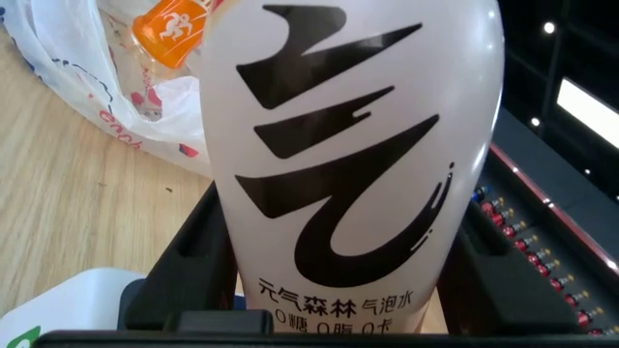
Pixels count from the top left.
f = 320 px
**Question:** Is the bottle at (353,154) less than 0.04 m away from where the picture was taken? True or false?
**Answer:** false

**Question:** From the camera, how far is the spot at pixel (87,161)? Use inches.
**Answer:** about 8.7 in

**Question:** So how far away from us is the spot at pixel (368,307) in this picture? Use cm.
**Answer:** about 7.7 cm

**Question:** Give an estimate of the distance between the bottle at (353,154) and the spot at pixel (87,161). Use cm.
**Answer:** about 22.8 cm

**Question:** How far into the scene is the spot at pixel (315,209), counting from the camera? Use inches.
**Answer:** about 2.6 in

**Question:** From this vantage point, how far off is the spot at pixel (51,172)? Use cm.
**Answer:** about 19.1 cm

